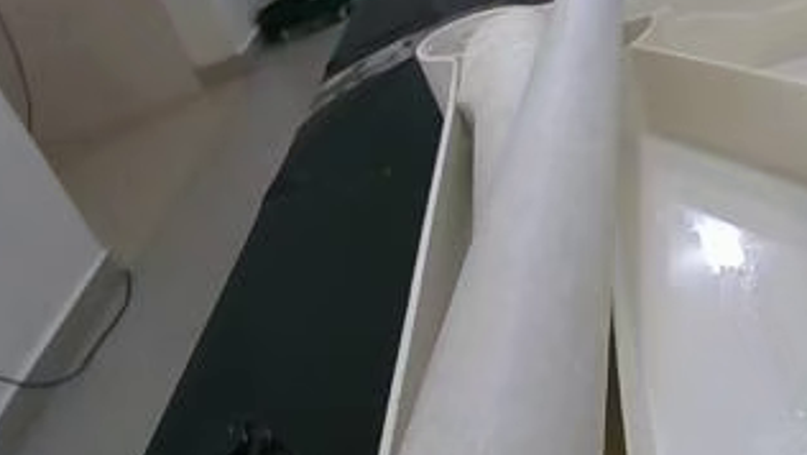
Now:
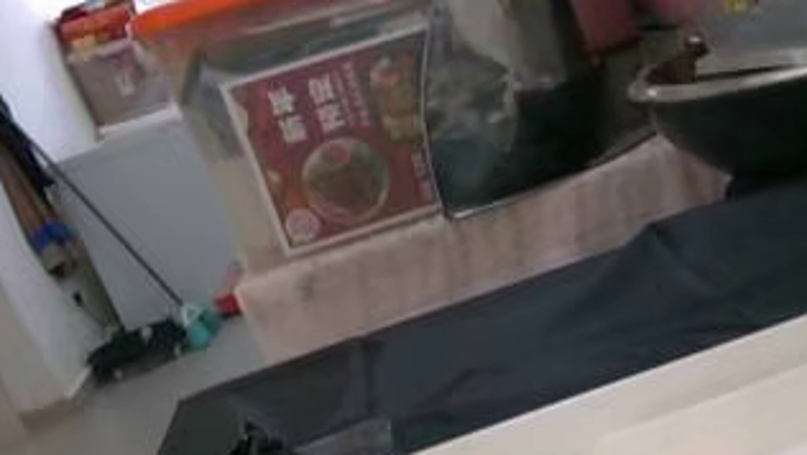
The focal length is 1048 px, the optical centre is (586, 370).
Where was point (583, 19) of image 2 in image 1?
out of view
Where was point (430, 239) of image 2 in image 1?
out of view
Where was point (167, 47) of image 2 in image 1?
out of view
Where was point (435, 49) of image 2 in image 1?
out of view
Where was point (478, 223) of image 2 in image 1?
out of view
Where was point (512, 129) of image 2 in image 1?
out of view
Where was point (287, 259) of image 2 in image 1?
out of view
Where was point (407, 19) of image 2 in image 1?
out of view
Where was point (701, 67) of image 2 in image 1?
out of view
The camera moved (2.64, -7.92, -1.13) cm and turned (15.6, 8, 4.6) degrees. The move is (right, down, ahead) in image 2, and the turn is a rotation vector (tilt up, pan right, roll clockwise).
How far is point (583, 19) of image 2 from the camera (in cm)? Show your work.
Same point in image 1: out of view, so can't triangulate
Estimated depth ≈ 117.2 cm
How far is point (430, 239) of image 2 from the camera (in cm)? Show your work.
Same point in image 1: out of view, so can't triangulate
Estimated depth ≈ 111.8 cm
